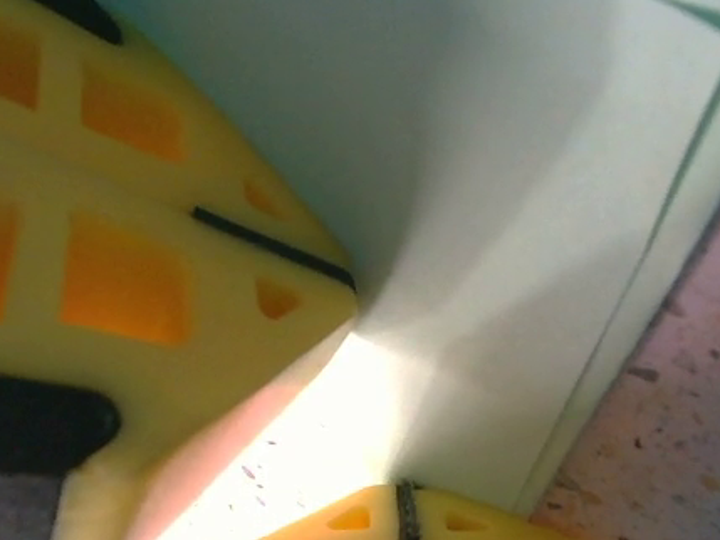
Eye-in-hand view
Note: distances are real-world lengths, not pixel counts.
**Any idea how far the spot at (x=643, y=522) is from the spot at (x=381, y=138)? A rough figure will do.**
2 inches

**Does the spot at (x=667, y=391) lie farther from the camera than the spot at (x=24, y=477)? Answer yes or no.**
Yes

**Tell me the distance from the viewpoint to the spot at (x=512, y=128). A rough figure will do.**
2 inches

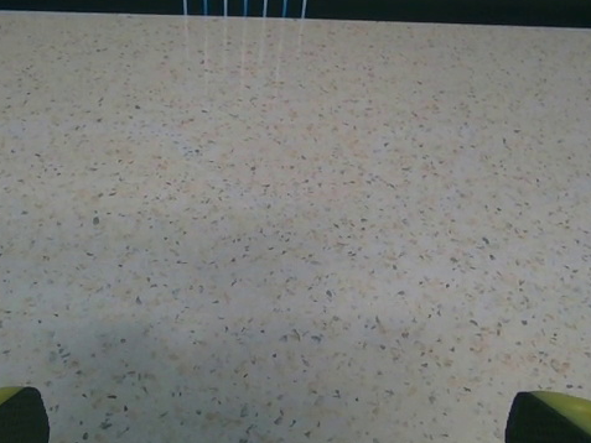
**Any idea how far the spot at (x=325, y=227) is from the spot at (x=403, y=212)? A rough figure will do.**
2 inches

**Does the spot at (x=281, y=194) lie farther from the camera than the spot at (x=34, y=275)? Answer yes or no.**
Yes

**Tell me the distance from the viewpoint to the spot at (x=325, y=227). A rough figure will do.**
10 inches

